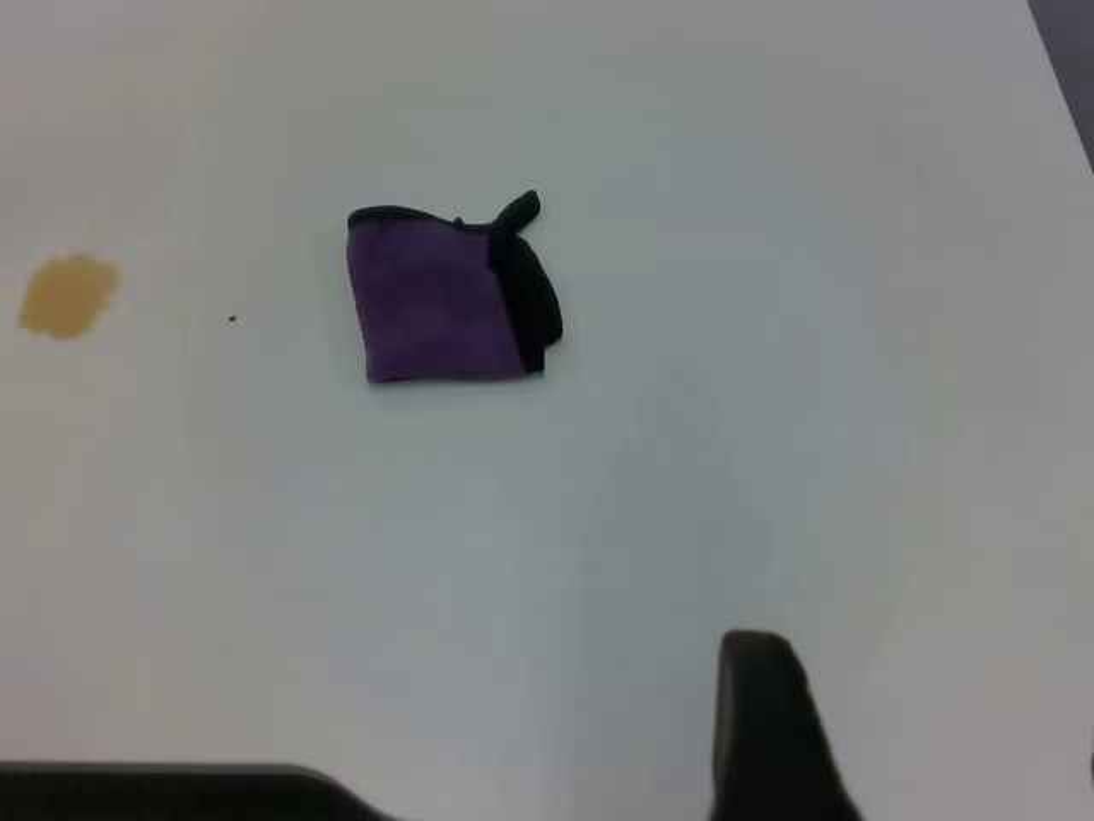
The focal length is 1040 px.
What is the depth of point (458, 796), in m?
0.449
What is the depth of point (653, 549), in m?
0.508
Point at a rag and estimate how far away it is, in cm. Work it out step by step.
Position in the image: (441, 303)
Edge pixels: (354, 302), (549, 282)
Span in the image = sqrt((549 - 354)^2 + (302 - 282)^2) = 196 px
Real span ≈ 10.9 cm
Distance = focal length * real span / span in the image = 1040 * 10.9 / 196 = 57.8 cm
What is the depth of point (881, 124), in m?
0.658
